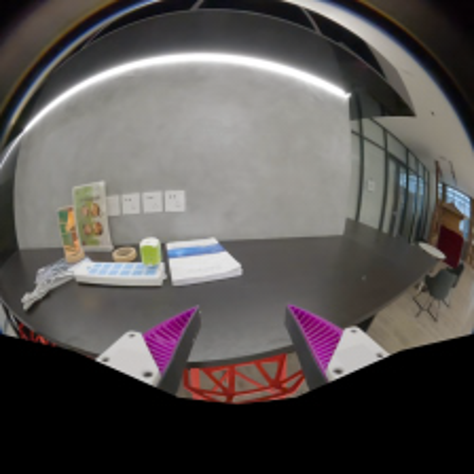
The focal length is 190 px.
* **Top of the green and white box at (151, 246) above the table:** 0.118 meters
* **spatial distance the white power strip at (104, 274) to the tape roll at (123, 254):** 0.216 meters
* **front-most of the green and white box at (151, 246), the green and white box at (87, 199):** The green and white box at (151, 246)
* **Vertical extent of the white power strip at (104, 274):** 0.039 meters
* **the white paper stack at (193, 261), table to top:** 0.025 meters
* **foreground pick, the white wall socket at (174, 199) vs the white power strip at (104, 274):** The white power strip
